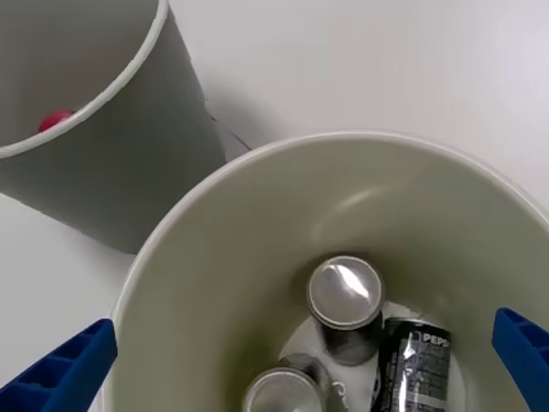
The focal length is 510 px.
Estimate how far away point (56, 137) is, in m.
0.281
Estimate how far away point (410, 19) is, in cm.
56.0
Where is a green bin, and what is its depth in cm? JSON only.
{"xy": [230, 247], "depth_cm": 28.9}
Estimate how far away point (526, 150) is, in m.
0.471
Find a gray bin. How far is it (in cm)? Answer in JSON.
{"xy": [114, 158], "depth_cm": 32.4}
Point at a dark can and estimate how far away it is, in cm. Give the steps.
Location: (410, 396)
Opposite edges: (374, 393), (445, 403)
Span in pixels = √((445 − 374)² + (403 − 393)²) = 72 px
True span ≈ 5.0 cm
Depth = focal length × true span ÷ span in pixels = 510 × 5.0 ÷ 72 = 35.4 cm
